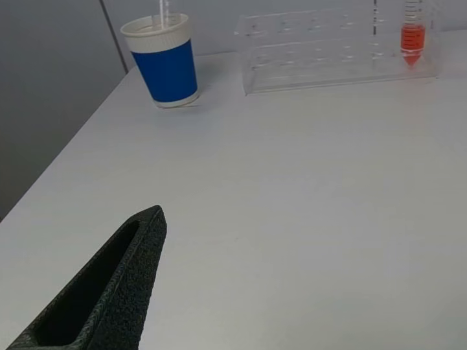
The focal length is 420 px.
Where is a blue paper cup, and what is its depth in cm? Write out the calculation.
Pixel: (160, 46)
Opposite edges: (155, 28), (165, 107)
Apparent size = sqrt((165 - 155)^2 + (107 - 28)^2) = 80 px
True size ≈ 9.3 cm
Distance = focal length * true size / apparent size = 420 * 9.3 / 80 = 48.8 cm
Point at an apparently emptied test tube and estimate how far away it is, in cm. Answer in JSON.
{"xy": [414, 27], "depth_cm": 48.8}
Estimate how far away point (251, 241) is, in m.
0.319
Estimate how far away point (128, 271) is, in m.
0.094
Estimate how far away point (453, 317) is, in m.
0.248
